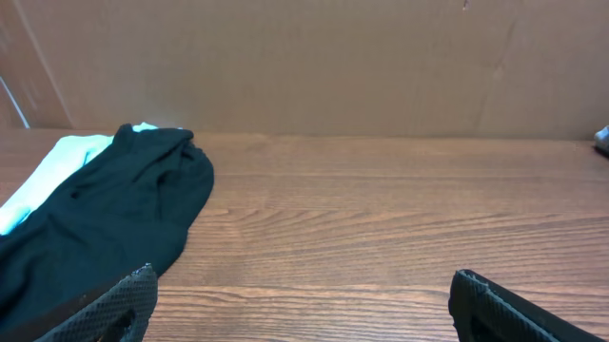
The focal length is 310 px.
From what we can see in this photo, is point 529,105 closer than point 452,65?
No

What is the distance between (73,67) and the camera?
54.1cm

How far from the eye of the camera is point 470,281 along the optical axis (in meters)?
0.086

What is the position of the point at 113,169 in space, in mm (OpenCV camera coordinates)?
(-261, -3, 417)

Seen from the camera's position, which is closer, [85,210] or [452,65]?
[85,210]

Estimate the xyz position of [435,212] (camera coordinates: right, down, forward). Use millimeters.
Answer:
(173, 54, 413)

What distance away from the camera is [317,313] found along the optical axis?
0.900 feet

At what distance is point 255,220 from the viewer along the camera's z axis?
38.4 centimetres

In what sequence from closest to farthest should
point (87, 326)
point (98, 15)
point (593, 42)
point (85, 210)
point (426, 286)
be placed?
point (87, 326) → point (426, 286) → point (85, 210) → point (98, 15) → point (593, 42)

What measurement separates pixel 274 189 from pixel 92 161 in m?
0.272

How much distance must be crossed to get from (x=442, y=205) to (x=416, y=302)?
18.0cm

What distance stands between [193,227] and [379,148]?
1.177ft

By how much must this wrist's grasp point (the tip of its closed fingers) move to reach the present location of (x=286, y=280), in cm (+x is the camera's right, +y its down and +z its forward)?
(-1.8, 7.4, 21.1)

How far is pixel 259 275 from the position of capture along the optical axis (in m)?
0.309

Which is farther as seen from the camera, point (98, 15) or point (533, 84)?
point (533, 84)

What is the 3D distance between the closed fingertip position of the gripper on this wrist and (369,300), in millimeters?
220

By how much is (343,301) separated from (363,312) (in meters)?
0.019

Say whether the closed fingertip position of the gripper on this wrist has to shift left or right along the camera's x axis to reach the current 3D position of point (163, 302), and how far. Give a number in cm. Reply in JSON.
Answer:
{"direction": "left", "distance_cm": 12.8}

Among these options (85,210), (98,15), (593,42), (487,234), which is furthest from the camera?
(593,42)

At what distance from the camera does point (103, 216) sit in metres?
0.339

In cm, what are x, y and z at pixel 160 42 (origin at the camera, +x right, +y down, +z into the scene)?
(-24.6, -22.0, 52.0)

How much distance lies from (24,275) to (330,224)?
301 mm

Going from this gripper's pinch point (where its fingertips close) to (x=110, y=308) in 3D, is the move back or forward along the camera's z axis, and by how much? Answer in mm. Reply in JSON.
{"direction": "back", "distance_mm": 22}

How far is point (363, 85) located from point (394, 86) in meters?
0.057

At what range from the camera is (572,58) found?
22.17 inches

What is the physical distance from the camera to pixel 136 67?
1.784ft

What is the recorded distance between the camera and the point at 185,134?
53.7 cm
